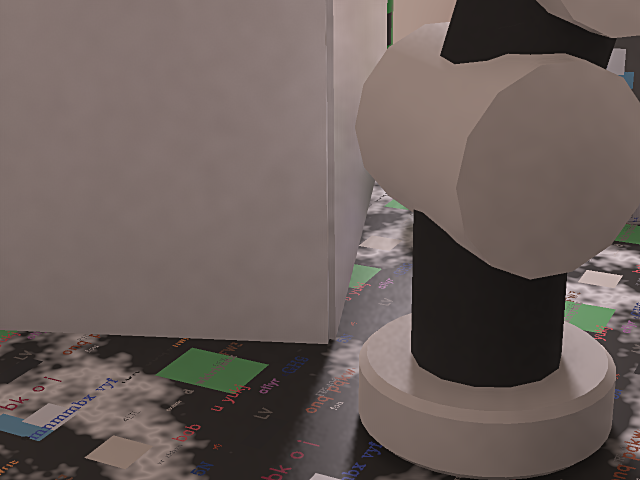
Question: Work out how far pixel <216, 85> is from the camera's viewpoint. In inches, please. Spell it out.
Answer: Twenty-four inches.

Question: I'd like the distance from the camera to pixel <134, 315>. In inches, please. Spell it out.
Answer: Twenty-six inches.

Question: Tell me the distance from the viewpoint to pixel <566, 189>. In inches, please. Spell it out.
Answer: Nineteen inches.

